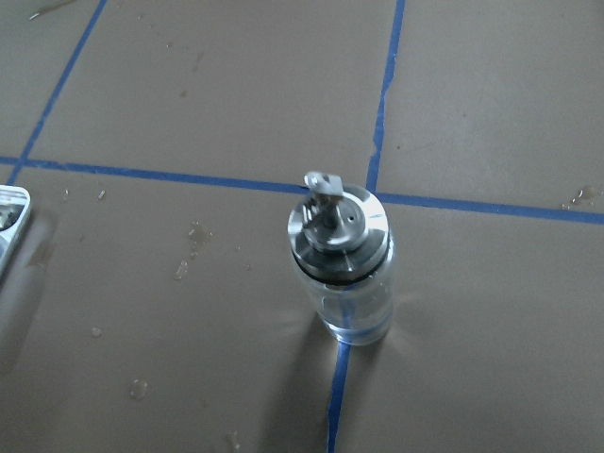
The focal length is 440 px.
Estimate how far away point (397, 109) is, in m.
0.448
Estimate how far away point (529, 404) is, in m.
0.318
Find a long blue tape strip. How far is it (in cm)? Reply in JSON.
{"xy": [63, 77], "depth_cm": 54.2}
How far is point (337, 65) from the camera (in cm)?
48.5
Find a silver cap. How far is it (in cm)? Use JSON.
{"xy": [338, 231], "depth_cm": 21.0}
